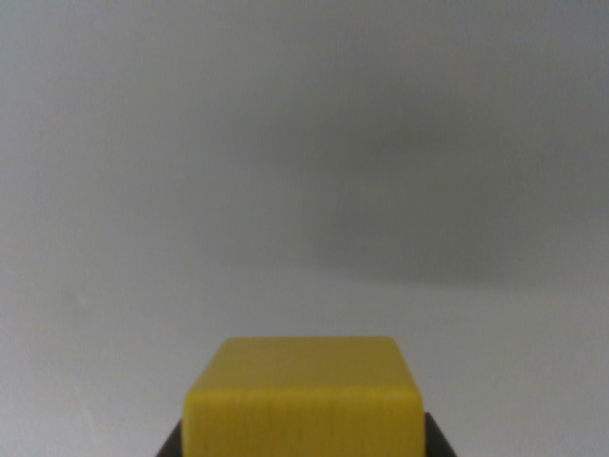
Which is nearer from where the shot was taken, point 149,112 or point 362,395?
point 362,395

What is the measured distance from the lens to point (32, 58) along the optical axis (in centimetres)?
24.5

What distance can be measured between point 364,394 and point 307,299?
0.462 ft

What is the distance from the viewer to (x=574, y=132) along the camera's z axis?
0.235 metres

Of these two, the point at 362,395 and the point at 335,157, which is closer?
the point at 362,395

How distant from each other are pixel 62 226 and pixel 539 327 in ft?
0.669

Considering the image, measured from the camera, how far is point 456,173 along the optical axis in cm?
23.9

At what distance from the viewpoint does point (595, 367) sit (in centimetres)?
24.1

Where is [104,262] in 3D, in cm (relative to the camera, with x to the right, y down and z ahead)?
(-8.7, 1.2, 24.9)

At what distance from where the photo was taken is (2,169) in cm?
24.9

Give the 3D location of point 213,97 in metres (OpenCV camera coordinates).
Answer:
(-0.039, -0.057, 0.242)

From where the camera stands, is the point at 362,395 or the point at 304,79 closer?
the point at 362,395

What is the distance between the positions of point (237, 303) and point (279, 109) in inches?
3.27

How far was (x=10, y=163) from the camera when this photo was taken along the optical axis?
24.9 cm

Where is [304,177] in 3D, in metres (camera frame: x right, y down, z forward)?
(-0.002, -0.024, 0.242)

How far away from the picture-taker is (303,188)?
243 mm

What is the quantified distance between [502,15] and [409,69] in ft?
0.137

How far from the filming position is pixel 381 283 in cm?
24.4

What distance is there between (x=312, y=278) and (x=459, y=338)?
6.6 cm

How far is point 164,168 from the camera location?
24.5cm
